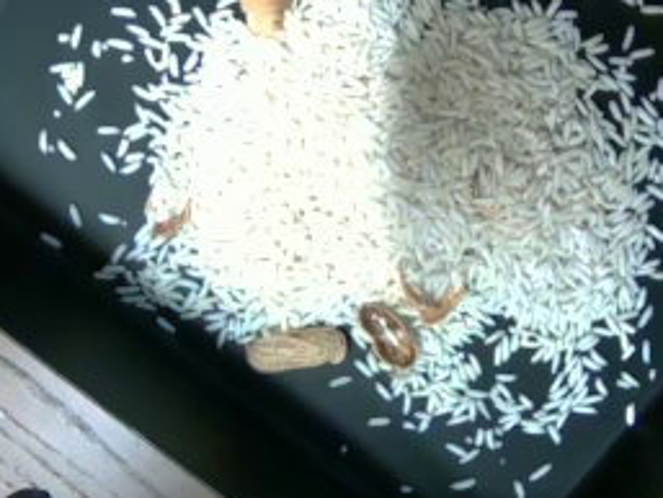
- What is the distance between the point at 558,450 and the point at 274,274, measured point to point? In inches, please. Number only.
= 3.8
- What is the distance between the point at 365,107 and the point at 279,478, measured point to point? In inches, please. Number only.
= 4.0
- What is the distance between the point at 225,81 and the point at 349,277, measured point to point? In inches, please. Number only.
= 2.5
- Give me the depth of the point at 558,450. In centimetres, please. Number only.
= 24.0
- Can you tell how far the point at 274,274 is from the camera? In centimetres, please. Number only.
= 23.3
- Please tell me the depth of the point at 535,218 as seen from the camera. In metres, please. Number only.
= 0.227
